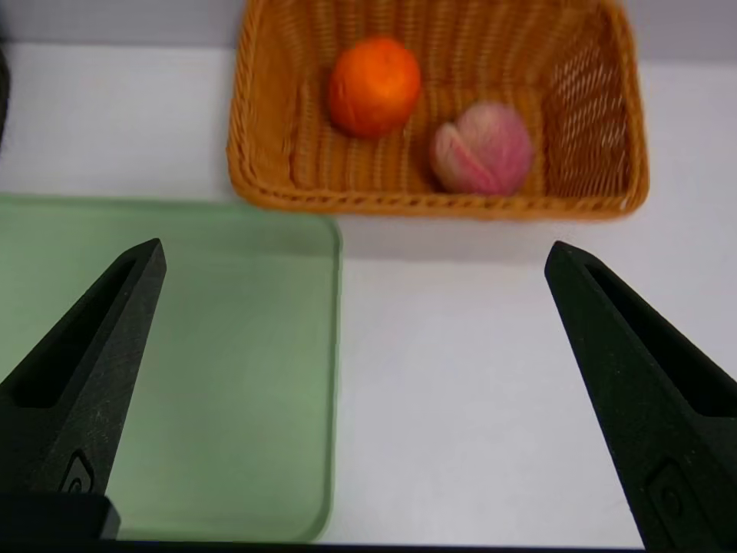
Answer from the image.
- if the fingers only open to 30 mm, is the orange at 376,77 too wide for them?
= yes
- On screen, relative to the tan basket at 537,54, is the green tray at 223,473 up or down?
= down
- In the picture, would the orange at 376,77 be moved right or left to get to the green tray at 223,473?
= left
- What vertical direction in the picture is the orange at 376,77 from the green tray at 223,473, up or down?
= up
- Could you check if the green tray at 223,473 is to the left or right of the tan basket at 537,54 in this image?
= left
